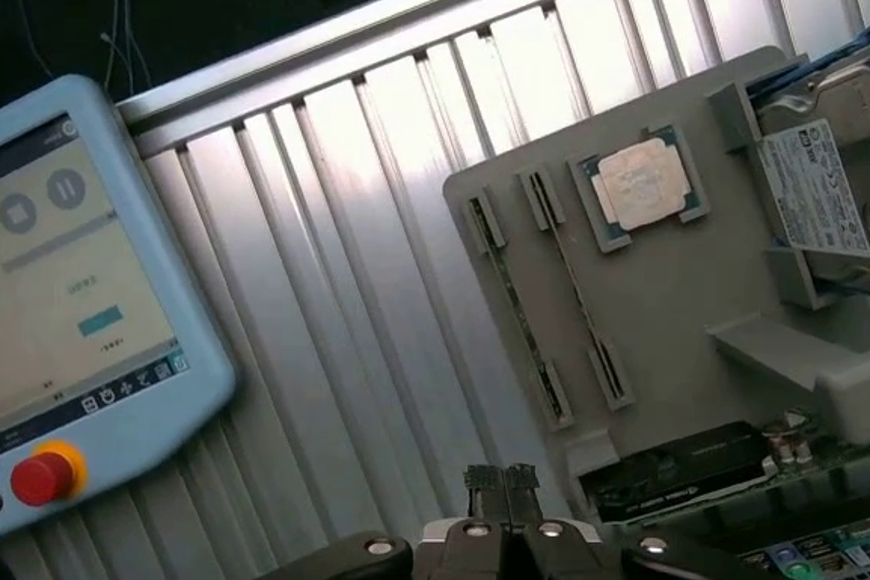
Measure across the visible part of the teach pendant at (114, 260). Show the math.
Actual size ≈ 22.6 cm
Endpoints: (114, 107), (114, 487)
Apparent size = 487 - 107 = 380 px
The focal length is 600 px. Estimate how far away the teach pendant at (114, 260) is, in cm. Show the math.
Depth = focal length × actual size / apparent size = 600 × 22.6 / 380 = 35.7 cm
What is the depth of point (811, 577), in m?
0.318
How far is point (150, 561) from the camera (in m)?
0.398
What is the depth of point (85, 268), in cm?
34.7
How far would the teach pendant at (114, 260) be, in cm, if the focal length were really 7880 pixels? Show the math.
Depth = focal length × actual size / apparent size = 7880 × 22.6 / 380 = 468.7 cm
